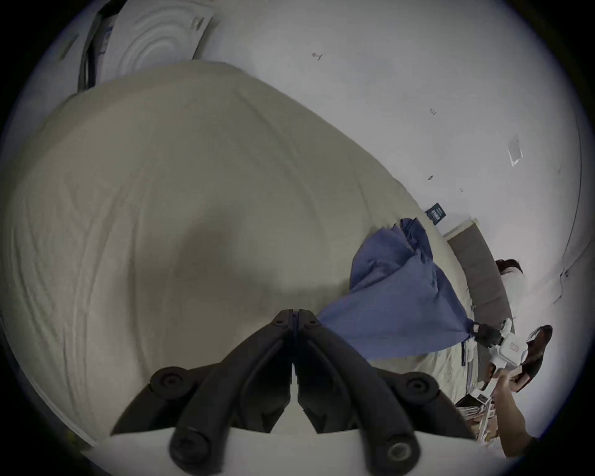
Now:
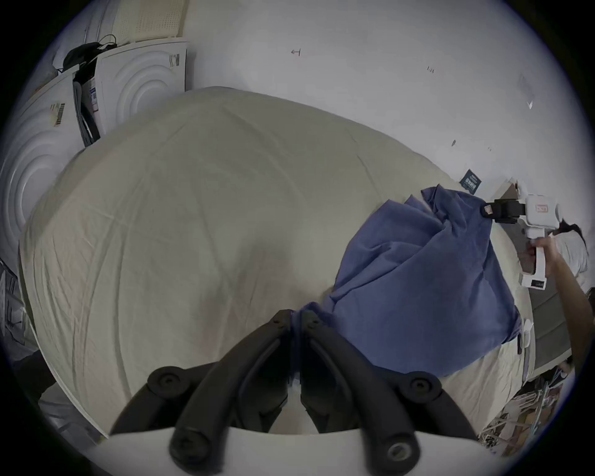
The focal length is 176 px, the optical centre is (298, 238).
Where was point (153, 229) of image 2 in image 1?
[175, 217]
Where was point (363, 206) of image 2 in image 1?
[360, 228]
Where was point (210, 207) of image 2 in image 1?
[240, 205]
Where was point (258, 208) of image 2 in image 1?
[286, 216]
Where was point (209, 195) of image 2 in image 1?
[238, 191]
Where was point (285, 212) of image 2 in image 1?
[307, 224]
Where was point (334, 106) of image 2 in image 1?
[333, 117]
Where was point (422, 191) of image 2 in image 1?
[401, 220]
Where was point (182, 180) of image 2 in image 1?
[205, 165]
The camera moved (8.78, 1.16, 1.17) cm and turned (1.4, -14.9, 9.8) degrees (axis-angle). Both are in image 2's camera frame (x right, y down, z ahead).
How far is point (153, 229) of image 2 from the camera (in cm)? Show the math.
Same point in image 1: (175, 217)
Lens distortion: too large to triangulate
Estimated depth ≈ 16.1 cm
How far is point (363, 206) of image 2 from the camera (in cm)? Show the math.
Same point in image 1: (360, 228)
Lens distortion: small
Corrected for the turn = (360, 228) rotated by (-1.4, 14.9, -9.8) degrees = (415, 215)
Disparity in x = 415 − 363 = 52 px
Pixels from centre = 415 − 298 = 117 px
Depth = (focal length × move right − pixels from centre × move ahead) ÷ disparity = (176 × 8.78 − 117 × 1.17) ÷ 52 = (1545.28 − 136.89) ÷ 52 = 1408.39 ÷ 52 = 27.1 cm
